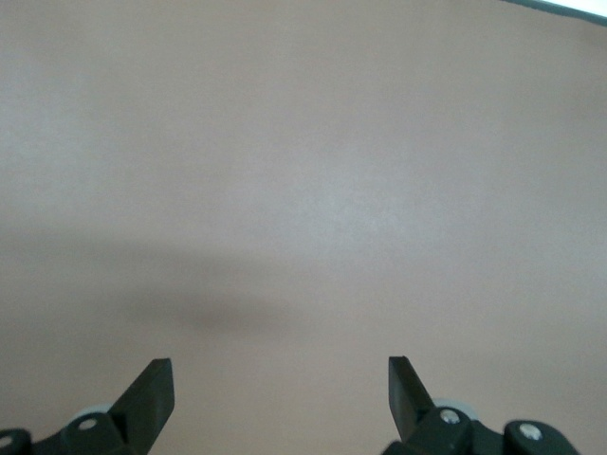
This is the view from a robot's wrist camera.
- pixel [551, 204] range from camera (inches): 19
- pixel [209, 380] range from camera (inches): 19
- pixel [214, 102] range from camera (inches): 18
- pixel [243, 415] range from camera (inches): 19
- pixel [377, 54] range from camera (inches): 18
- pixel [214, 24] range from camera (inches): 18
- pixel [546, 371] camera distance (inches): 20
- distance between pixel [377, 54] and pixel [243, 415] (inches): 20
